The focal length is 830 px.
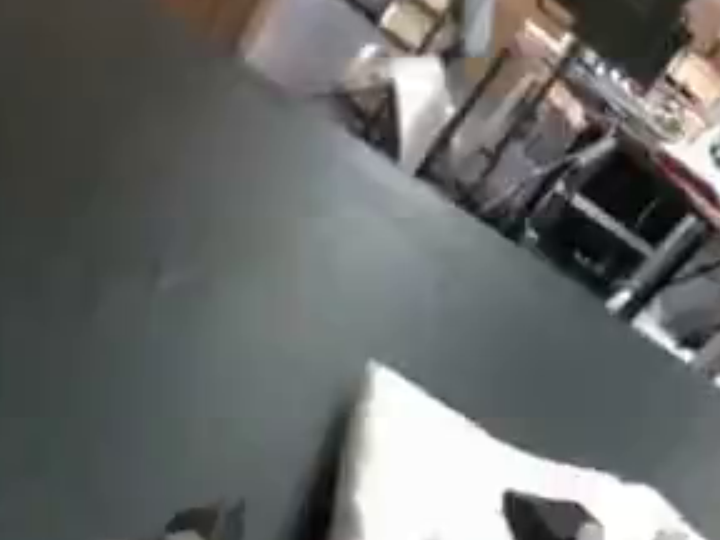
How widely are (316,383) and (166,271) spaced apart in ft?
0.24

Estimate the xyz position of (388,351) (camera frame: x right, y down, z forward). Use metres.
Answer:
(0.013, 0.037, 0.374)

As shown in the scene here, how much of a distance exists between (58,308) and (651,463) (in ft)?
1.09

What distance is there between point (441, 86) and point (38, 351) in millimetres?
3514

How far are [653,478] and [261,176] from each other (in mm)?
264

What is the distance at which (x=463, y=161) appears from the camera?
3.60 meters

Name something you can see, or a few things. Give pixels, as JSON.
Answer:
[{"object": "shirt", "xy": [421, 491]}]

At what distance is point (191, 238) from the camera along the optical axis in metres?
0.35

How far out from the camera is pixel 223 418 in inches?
10.57

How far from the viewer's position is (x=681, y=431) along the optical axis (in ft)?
1.71

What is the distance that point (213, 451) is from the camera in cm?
25.2

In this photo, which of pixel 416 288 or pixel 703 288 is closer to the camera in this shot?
pixel 416 288

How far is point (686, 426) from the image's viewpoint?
1.755 feet

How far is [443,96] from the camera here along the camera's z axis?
364.2cm

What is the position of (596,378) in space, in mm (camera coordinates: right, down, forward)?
(145, 67, 508)

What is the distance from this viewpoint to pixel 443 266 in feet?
1.64

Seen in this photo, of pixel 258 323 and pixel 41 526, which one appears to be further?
pixel 258 323
